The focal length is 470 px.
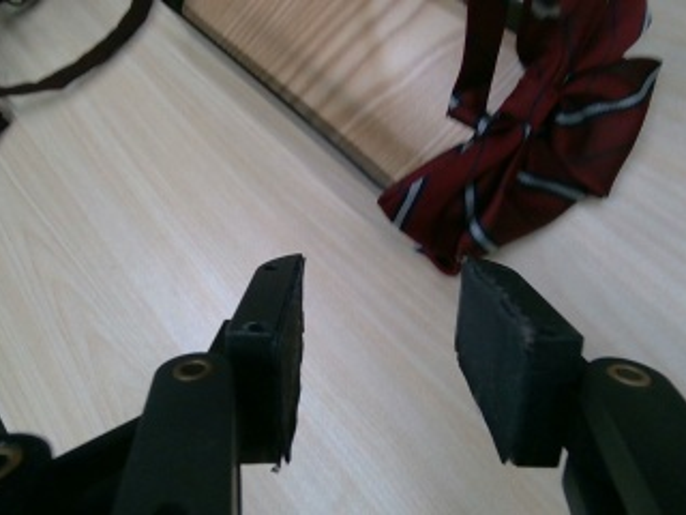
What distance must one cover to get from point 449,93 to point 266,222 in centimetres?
10.7

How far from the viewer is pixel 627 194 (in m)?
0.197

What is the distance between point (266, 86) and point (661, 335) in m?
0.213

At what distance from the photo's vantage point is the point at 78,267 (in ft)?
0.854

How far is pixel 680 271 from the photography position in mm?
186

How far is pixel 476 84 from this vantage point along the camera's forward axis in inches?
6.79

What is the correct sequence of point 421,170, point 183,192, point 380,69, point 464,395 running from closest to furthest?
point 421,170 → point 464,395 → point 380,69 → point 183,192

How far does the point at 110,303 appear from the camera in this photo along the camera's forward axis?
0.250 meters

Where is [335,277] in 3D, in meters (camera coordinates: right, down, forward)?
(-0.004, 0.010, 0.221)

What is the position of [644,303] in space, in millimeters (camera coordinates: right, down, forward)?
(120, 18, 186)

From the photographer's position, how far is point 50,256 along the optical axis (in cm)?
26.8

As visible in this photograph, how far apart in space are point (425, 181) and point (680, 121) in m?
0.122

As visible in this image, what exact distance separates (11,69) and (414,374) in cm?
33.1

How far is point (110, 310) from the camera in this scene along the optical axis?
0.816 feet

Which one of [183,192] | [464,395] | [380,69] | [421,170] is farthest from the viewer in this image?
[183,192]

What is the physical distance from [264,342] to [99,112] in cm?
27.3

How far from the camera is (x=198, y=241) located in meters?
0.244

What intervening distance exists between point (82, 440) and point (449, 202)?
0.216 metres

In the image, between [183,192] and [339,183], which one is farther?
[183,192]

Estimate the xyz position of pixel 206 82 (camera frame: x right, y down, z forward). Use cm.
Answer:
(-7.8, -10.0, 26.5)

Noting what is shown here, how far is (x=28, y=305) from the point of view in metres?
0.263

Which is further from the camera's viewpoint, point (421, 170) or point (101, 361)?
point (101, 361)

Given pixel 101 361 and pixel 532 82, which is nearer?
pixel 532 82
